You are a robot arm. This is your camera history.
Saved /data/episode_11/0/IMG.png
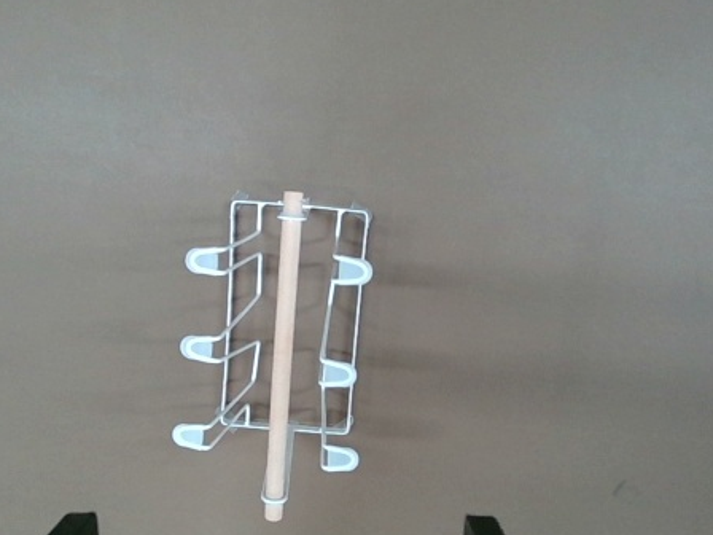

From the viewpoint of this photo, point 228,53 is fifty-eight centimetres away.
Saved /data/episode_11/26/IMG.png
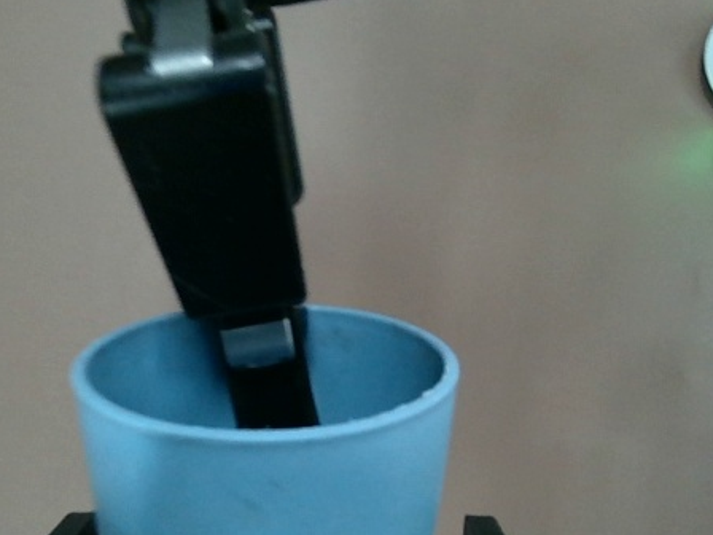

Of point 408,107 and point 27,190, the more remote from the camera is point 408,107.
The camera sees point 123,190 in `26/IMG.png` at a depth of fifty-five centimetres.
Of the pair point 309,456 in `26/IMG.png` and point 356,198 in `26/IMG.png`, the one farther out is point 356,198 in `26/IMG.png`.
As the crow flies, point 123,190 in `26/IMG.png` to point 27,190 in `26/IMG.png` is eight centimetres.
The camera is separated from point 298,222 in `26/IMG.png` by fifty-eight centimetres.
